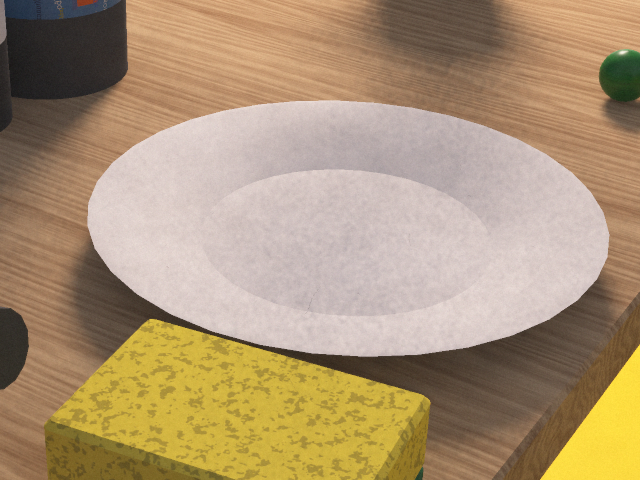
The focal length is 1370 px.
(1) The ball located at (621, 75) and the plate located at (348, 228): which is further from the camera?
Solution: The ball.
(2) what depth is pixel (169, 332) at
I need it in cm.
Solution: About 42.4 cm.
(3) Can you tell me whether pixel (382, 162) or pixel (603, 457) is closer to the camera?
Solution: Pixel (382, 162).
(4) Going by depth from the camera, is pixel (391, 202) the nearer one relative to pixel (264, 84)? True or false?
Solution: True.
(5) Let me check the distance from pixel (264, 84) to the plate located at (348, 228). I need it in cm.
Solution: About 15.2 cm.
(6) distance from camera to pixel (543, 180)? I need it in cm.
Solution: About 56.3 cm.
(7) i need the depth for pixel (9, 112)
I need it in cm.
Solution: About 61.9 cm.
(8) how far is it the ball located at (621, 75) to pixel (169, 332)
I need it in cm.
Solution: About 31.9 cm.
